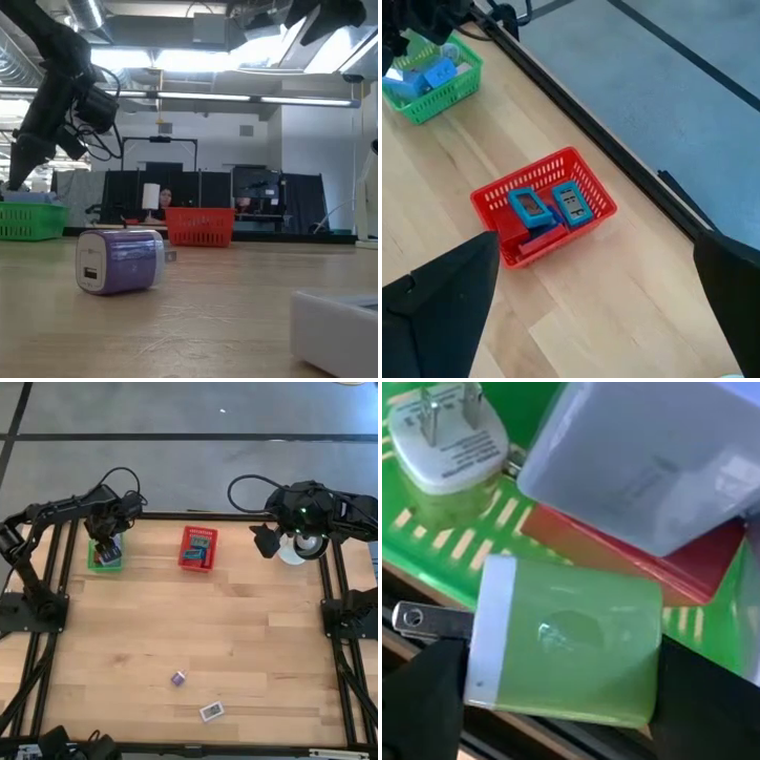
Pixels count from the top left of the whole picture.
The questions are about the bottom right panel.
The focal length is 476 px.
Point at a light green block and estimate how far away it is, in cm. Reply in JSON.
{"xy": [565, 650], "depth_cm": 9.4}
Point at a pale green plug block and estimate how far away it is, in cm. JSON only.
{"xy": [445, 448], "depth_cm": 12.9}
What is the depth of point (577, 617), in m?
0.10
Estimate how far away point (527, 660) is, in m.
0.09
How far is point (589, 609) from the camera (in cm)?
9.6
